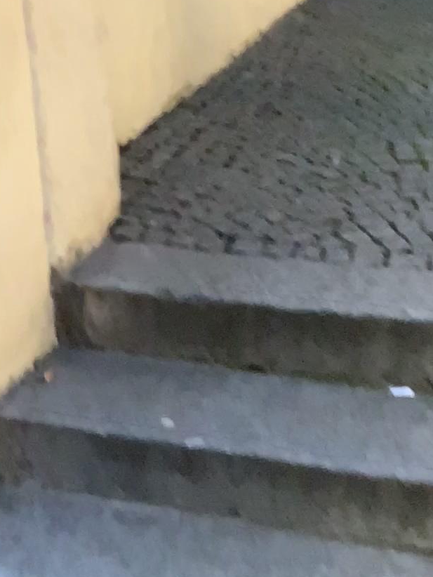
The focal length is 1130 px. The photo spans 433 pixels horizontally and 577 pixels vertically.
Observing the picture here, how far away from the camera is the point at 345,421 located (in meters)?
1.97

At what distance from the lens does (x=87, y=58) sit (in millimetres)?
2312

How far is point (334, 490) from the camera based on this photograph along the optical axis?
188 cm

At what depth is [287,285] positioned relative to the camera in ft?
7.12

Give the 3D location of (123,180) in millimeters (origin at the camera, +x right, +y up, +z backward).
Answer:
(-224, 261, -2758)

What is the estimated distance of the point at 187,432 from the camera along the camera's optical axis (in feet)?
6.38

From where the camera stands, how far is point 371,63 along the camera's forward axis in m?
3.78

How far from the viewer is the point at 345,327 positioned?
81.7 inches

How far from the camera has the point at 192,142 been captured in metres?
2.97

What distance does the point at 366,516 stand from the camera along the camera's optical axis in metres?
1.85

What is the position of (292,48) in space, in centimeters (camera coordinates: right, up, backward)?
(26, 82, -396)

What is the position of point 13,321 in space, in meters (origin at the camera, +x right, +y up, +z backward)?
(-0.38, -0.06, -2.12)
